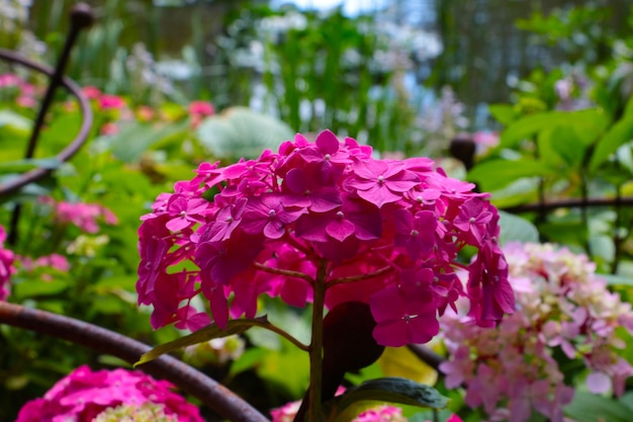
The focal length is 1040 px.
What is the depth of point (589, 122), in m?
0.87
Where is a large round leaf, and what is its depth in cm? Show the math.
Location: (242, 134)
Opposite edges: (198, 136), (292, 132)
Span in pixels = √((292 - 198)² + (136 - 132)²) = 94 px
Real span ≈ 14.2 cm
Depth = focal length × real span / span in pixels = 1040 × 14.2 / 94 = 157.1 cm
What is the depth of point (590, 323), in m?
0.58
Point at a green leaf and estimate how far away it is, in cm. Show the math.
Location: (202, 337)
Opposite edges: (134, 363), (265, 318)
Span in pixels = √((265 - 134)² + (363 - 318)²) = 139 px
Real span ≈ 5.5 cm
Depth = focal length × real span / span in pixels = 1040 × 5.5 / 139 = 41.2 cm
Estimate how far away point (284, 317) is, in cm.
114.4
